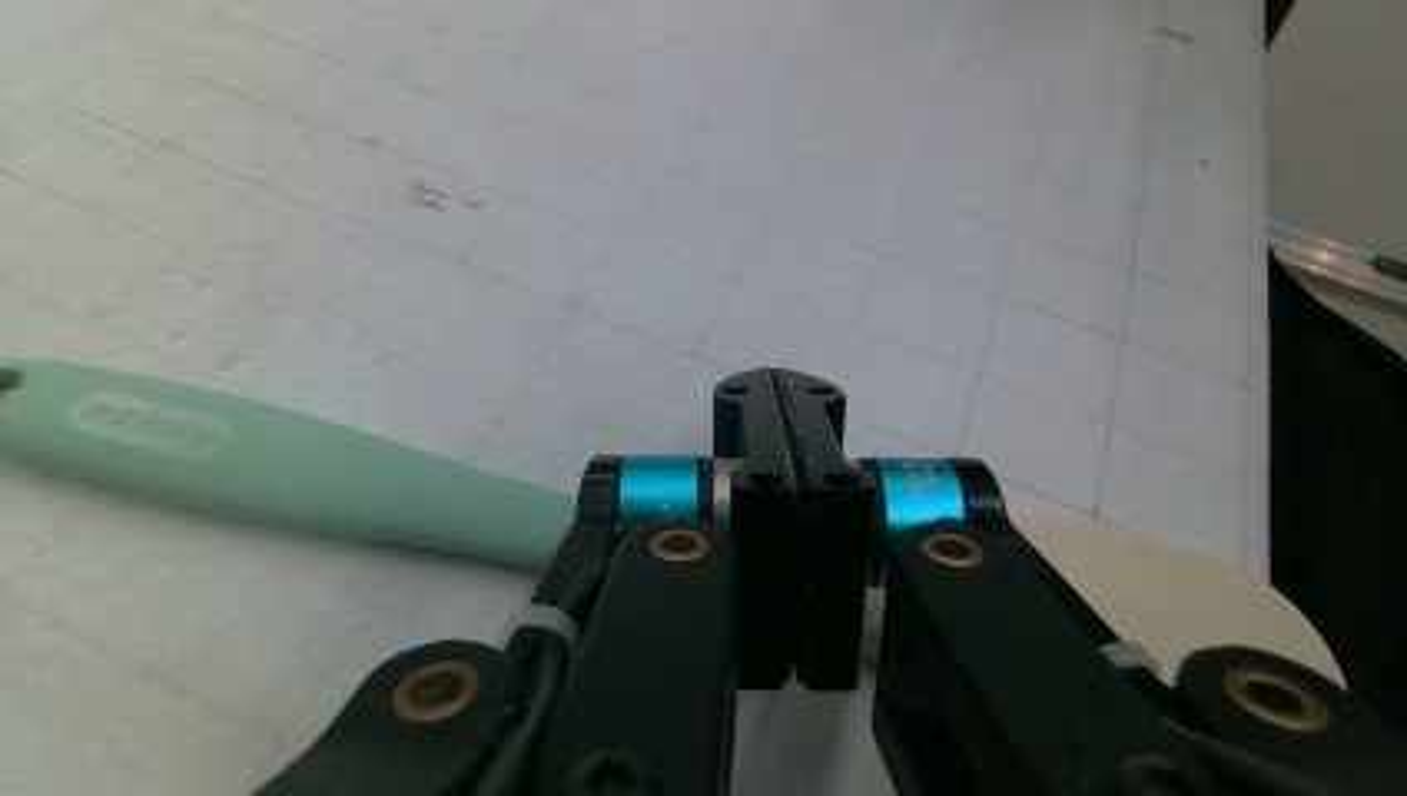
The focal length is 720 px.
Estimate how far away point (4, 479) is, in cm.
10.8
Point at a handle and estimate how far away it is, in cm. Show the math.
Pixel: (283, 462)
Edges: (266, 523), (292, 414)
Size in the image = √((292 - 266)² + (523 - 414)²) = 112 px
True size ≈ 1.7 cm
Depth = focal length · true size / size in the image = 720 · 1.7 / 112 = 10.9 cm
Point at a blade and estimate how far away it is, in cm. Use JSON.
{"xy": [1163, 582], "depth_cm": 11.2}
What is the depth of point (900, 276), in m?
0.142
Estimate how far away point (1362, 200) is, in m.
0.964
